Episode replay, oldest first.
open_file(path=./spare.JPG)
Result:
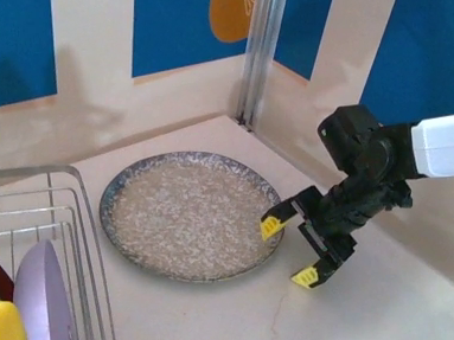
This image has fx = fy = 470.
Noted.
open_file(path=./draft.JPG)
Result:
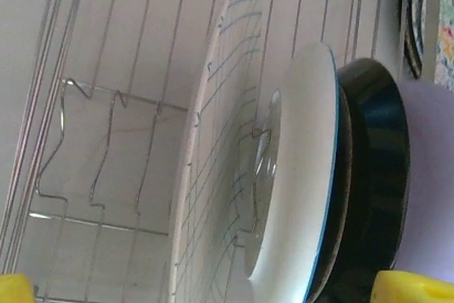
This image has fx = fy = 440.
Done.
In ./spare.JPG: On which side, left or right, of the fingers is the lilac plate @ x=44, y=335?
Easy: left.
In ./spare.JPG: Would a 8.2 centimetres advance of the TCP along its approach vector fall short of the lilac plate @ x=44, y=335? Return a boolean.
True
